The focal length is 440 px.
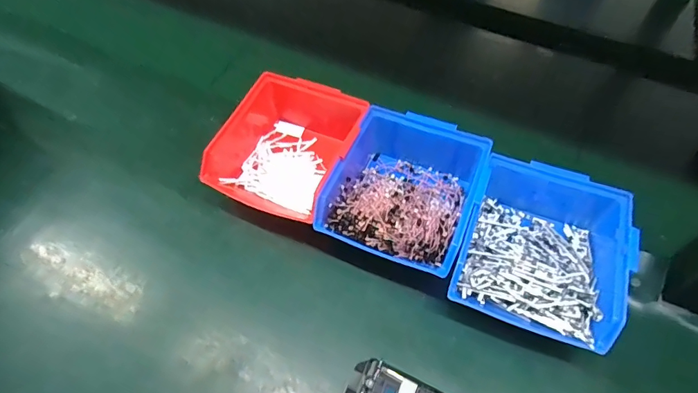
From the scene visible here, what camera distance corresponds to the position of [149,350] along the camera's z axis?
0.361m

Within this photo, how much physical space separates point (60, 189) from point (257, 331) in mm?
272

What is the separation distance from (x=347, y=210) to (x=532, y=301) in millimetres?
167

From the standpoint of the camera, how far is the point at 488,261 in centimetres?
37.3

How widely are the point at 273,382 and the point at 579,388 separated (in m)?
0.240

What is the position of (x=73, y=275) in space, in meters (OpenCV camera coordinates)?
(-0.247, 0.070, 0.395)

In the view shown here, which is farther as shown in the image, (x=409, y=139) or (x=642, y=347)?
(x=409, y=139)

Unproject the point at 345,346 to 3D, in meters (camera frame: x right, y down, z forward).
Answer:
(-0.003, 0.124, 0.362)

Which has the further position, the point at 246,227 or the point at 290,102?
the point at 290,102

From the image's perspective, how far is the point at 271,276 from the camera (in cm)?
39.7

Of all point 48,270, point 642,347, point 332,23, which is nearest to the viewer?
point 642,347

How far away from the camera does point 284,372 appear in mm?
351

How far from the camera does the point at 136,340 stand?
14.39 inches

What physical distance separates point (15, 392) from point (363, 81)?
104.4 cm

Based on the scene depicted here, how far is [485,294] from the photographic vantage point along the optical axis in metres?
0.360

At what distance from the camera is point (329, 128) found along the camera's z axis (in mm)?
490

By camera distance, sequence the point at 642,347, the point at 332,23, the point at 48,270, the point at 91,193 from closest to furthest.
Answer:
the point at 642,347, the point at 48,270, the point at 91,193, the point at 332,23

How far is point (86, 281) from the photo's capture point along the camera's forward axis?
15.49 inches

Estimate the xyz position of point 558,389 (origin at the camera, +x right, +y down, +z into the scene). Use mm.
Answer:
(164, 152, 345)

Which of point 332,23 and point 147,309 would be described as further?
point 332,23

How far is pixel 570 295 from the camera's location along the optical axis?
0.355m

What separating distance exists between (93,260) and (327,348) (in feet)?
0.758

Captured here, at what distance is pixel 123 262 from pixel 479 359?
12.77 inches
